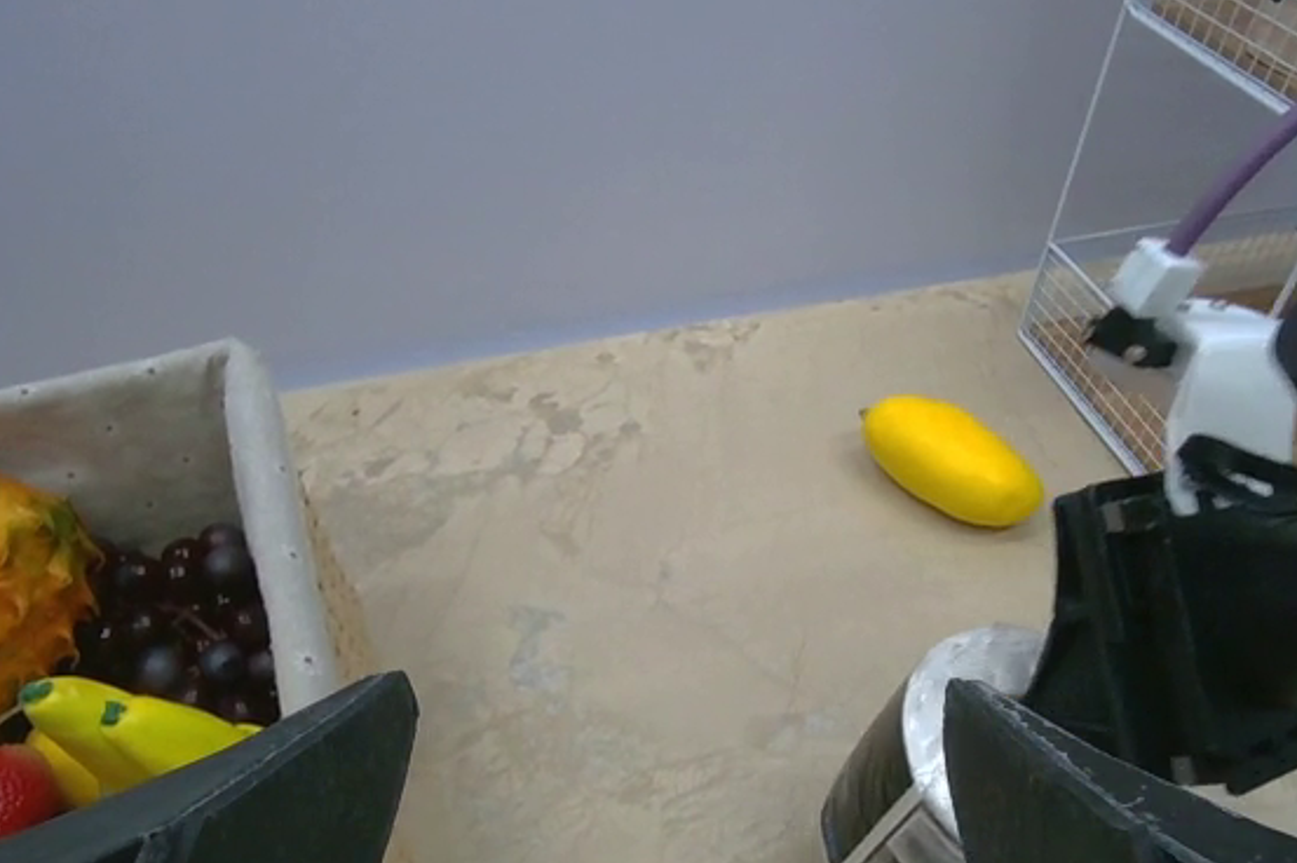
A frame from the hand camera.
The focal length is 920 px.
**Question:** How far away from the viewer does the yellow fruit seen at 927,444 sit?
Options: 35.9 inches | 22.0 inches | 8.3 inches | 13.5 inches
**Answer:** 22.0 inches

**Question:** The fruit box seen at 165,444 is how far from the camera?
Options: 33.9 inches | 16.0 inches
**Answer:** 16.0 inches

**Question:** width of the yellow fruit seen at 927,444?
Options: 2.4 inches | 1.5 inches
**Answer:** 2.4 inches

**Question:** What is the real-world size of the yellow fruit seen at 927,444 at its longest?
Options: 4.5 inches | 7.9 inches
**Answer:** 4.5 inches

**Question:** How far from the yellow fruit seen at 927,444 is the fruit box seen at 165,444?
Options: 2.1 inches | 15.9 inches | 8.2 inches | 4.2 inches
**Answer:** 15.9 inches

